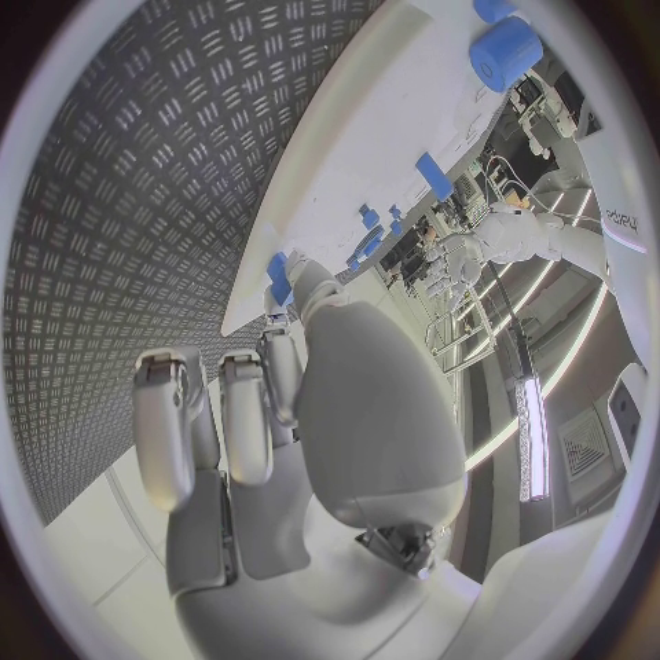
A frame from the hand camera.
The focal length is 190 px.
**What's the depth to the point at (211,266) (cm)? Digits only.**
9.5

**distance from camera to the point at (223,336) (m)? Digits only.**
0.179

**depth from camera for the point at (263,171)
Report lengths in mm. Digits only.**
72

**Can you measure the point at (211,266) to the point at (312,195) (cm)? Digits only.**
6.6

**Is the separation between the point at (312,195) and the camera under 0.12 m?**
yes

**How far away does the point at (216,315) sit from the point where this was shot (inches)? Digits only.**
5.5

